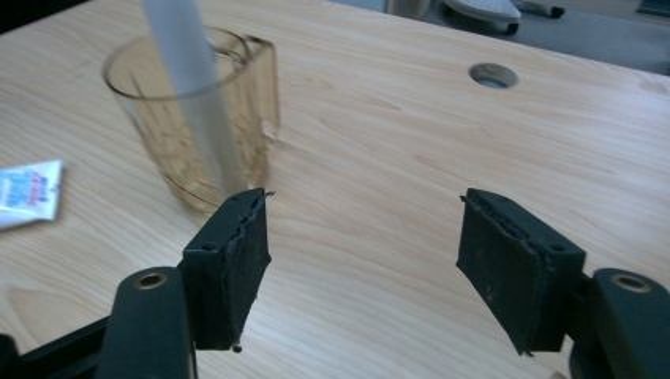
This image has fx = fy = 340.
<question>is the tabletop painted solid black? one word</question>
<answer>No</answer>
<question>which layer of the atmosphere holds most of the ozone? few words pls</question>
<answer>The stratosphere</answer>
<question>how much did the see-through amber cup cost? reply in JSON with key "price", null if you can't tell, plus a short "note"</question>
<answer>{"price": null, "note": "can't tell the price from the photo"}</answer>
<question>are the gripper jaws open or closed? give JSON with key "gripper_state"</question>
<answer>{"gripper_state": "open"}</answer>
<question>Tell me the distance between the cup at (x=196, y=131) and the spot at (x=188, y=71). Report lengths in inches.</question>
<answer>1.3</answer>
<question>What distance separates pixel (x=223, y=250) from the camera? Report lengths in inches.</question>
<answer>2.8</answer>
